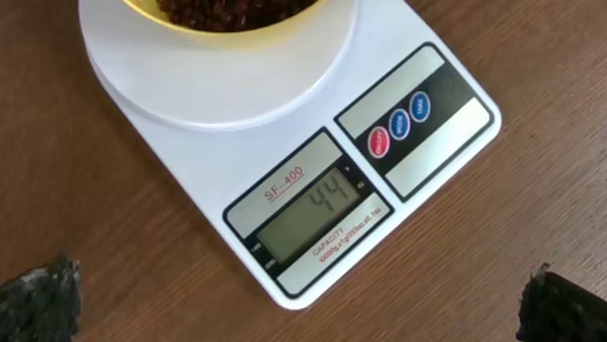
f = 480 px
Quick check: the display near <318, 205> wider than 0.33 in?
Yep

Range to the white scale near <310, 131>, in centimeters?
24.3 cm

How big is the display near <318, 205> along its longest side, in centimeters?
5.1 cm

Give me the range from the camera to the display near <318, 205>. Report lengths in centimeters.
23.9 cm

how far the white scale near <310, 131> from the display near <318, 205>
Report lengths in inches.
1.5 in

